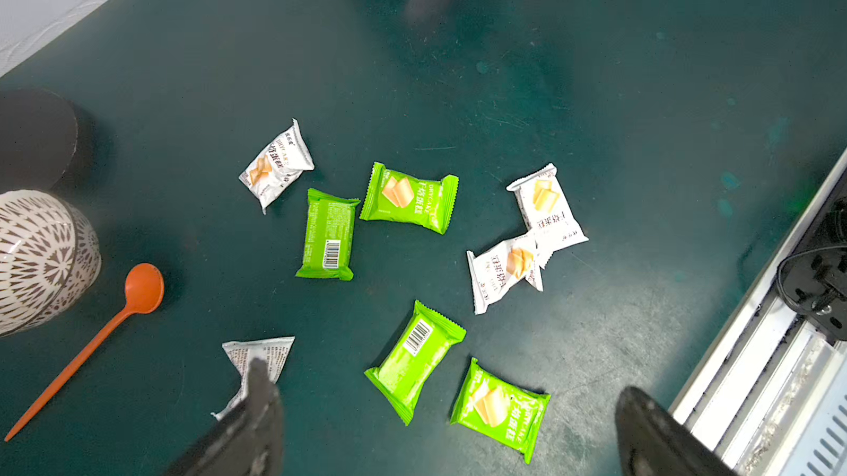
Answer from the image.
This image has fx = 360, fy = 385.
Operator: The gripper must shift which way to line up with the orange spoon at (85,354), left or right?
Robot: Left, no doubt.
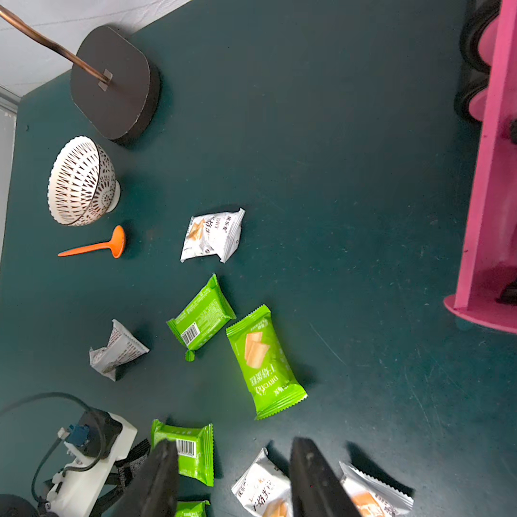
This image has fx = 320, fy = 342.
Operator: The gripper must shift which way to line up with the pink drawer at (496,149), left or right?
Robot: Right, no doubt.
